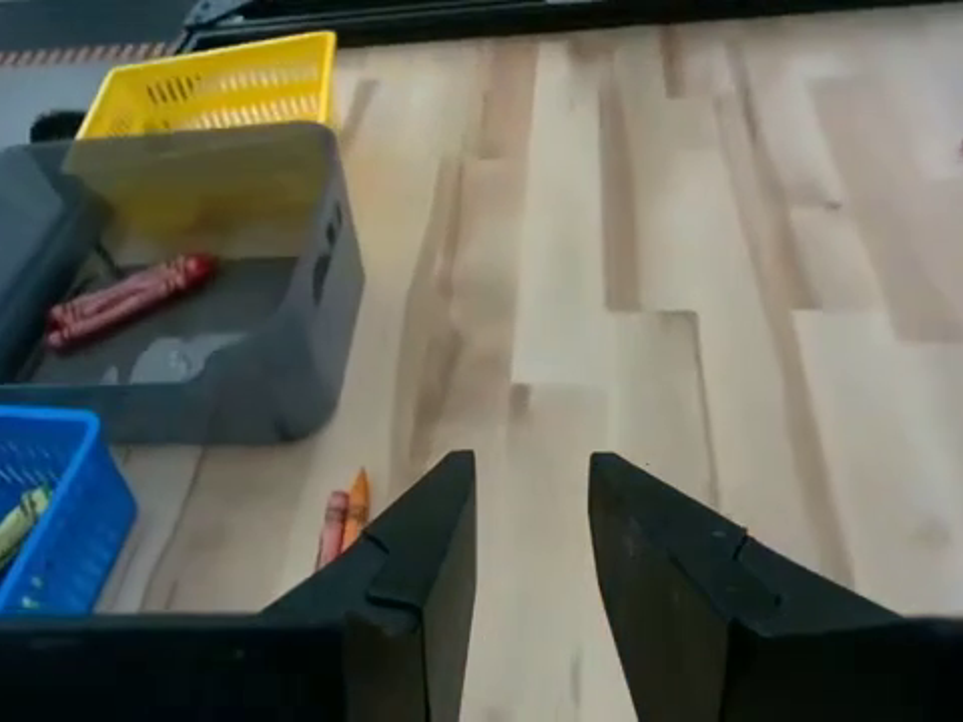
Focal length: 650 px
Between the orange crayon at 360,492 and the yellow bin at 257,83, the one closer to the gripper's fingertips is the orange crayon.
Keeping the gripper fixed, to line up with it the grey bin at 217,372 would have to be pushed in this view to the right.
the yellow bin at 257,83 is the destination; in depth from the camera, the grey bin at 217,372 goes farther
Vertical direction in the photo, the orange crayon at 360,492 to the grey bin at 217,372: up.
